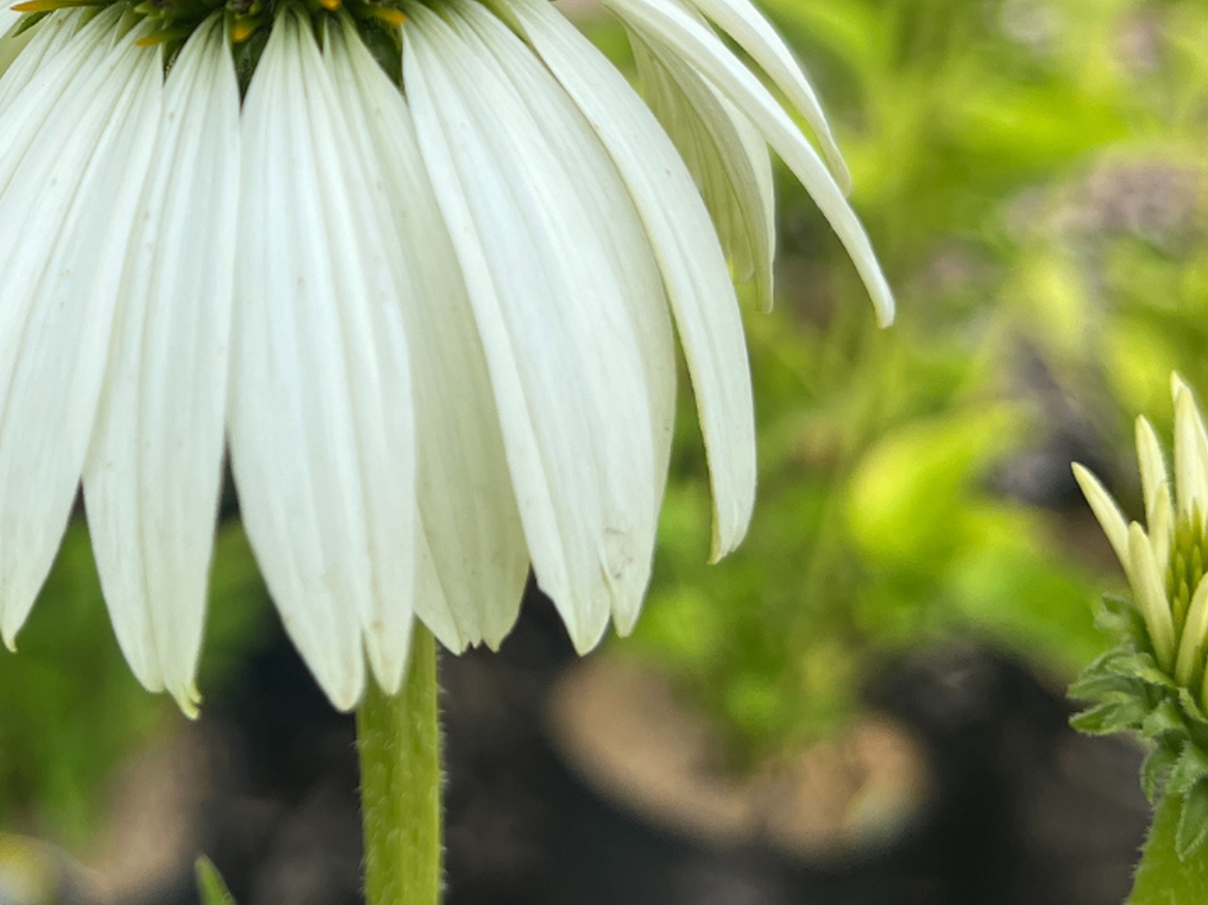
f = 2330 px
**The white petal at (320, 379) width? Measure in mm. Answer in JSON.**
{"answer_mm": 8}

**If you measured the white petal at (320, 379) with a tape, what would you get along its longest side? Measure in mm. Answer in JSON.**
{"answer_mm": 31}

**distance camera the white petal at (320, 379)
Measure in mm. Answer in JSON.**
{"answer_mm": 102}

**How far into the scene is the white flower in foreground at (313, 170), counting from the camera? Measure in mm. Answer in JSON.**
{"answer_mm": 107}

